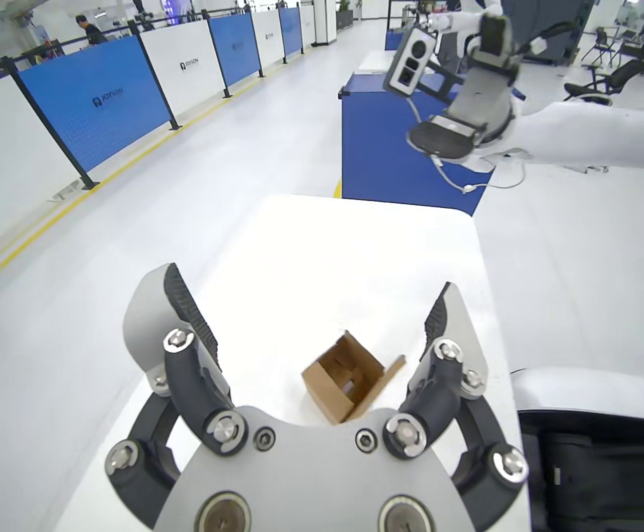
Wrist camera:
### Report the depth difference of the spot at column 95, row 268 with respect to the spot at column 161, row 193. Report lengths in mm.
-564 mm

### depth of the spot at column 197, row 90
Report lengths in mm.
3306 mm

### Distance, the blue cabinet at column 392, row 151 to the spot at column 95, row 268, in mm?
1893 mm

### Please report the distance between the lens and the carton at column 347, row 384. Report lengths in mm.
363 mm

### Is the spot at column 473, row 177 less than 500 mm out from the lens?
no

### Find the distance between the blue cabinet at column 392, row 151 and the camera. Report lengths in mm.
956 mm

